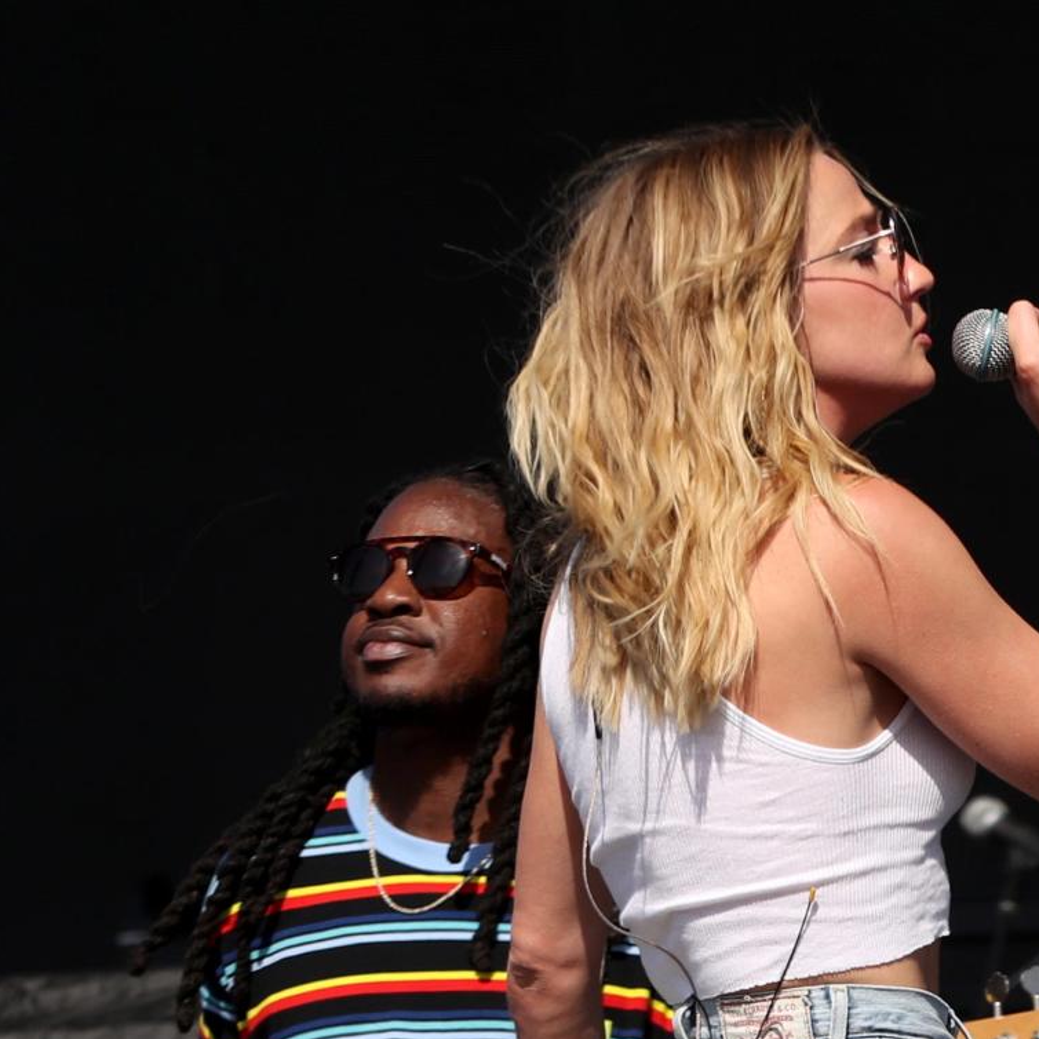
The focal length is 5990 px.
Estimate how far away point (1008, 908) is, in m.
9.594
